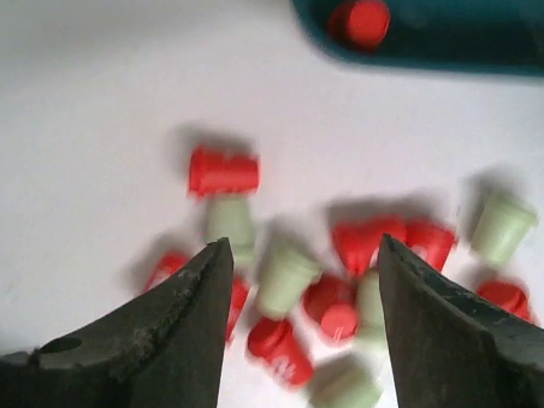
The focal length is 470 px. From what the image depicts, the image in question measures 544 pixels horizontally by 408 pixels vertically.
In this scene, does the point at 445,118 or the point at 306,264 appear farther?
the point at 445,118

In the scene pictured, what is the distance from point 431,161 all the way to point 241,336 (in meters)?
0.18

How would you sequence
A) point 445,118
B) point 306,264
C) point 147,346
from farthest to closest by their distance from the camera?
1. point 445,118
2. point 306,264
3. point 147,346

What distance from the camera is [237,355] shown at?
0.33m

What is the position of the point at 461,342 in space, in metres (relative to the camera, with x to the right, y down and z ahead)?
(0.032, 0.024, 0.081)

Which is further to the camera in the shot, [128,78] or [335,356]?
[335,356]

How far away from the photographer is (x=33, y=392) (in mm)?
46

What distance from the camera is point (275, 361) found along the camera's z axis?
0.30 meters

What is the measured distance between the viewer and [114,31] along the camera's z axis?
303mm

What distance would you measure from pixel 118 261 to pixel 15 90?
132 millimetres

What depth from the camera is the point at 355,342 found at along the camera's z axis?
32.7 centimetres

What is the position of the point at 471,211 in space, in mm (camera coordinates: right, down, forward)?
(139, 5, 327)

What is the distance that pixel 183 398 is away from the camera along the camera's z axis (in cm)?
9.4

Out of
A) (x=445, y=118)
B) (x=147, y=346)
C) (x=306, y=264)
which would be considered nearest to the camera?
(x=147, y=346)

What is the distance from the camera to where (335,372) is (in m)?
0.34

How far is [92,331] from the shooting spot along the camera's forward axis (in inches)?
3.37

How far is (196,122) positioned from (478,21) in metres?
0.20

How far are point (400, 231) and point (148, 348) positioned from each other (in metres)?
0.25

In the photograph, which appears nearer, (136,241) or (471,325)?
(471,325)

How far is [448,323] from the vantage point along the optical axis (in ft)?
0.29

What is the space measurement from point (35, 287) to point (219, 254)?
9.55 inches

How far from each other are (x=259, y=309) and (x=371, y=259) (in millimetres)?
84

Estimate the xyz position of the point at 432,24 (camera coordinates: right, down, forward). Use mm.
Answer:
(108, -121, 309)
